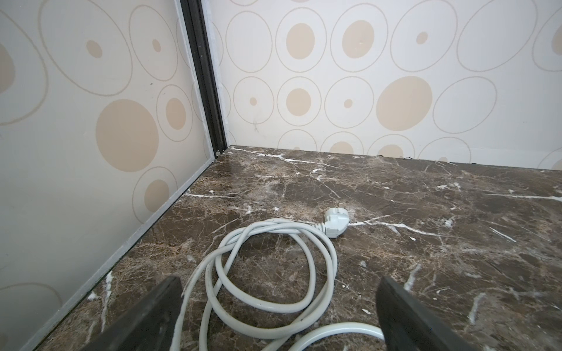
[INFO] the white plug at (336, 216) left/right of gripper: right
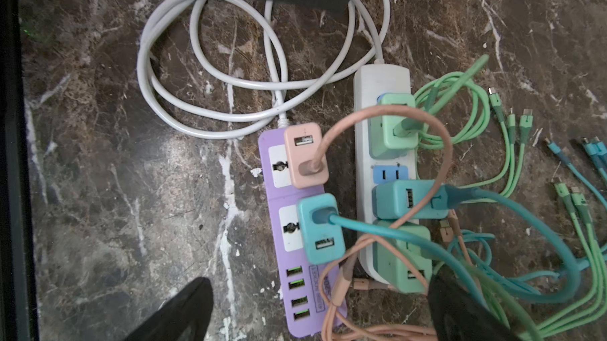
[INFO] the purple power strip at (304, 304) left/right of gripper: left
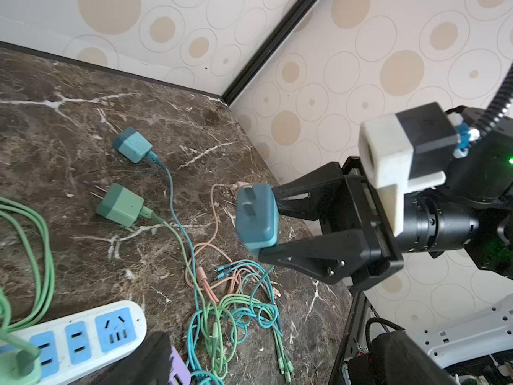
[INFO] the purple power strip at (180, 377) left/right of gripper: left
